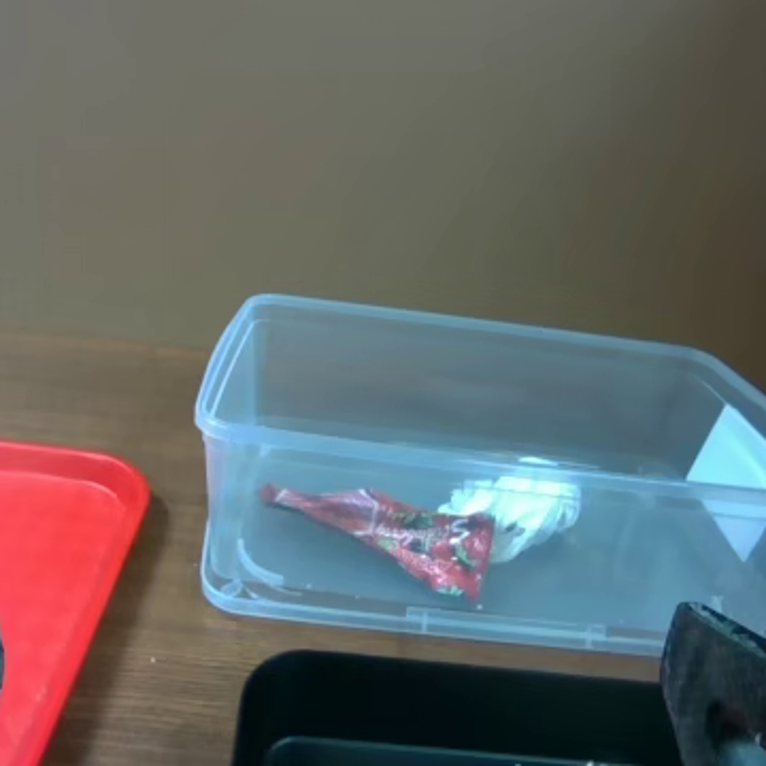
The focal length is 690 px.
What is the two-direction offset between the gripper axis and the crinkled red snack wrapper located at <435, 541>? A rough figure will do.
Right: 2 in, down: 6 in.
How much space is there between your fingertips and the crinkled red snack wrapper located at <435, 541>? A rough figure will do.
10 in.
